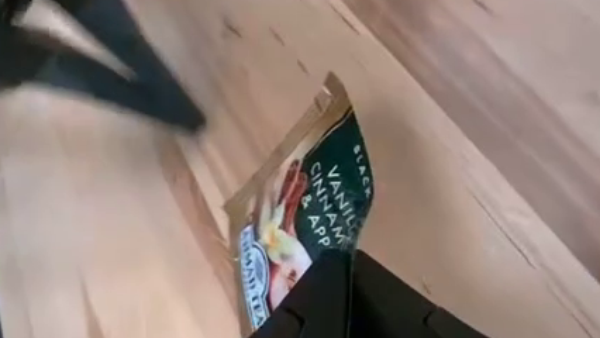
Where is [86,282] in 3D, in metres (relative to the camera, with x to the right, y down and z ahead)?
(-0.113, 0.060, 0.240)

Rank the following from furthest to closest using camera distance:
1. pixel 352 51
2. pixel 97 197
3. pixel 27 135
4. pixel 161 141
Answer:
pixel 27 135
pixel 97 197
pixel 161 141
pixel 352 51

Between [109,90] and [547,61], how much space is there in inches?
5.40

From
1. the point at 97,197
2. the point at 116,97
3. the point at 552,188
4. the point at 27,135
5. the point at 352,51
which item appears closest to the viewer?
the point at 552,188

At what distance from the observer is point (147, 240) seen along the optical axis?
20.5cm

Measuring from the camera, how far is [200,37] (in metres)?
0.194

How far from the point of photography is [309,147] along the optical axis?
0.470 ft

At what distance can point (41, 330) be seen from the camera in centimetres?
27.4

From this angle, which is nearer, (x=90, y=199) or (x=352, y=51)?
(x=352, y=51)

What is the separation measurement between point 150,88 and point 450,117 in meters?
0.107

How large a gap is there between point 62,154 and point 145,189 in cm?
10.2

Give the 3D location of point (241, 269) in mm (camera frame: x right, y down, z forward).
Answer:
(-20, 35, 159)

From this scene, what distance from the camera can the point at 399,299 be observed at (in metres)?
0.076

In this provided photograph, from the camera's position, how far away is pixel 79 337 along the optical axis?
0.240 meters

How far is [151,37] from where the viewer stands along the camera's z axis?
0.729 ft

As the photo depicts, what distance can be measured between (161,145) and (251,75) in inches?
2.42

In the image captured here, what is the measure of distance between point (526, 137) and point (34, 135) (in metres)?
0.315

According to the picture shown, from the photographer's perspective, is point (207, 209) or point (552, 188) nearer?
point (552, 188)

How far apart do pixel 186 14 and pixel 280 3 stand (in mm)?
59

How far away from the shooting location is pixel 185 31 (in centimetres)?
20.3

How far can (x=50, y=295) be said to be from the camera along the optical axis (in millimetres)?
270

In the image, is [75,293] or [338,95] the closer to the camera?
[338,95]

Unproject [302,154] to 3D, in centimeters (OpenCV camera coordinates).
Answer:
(0.1, -0.5, 14.5)
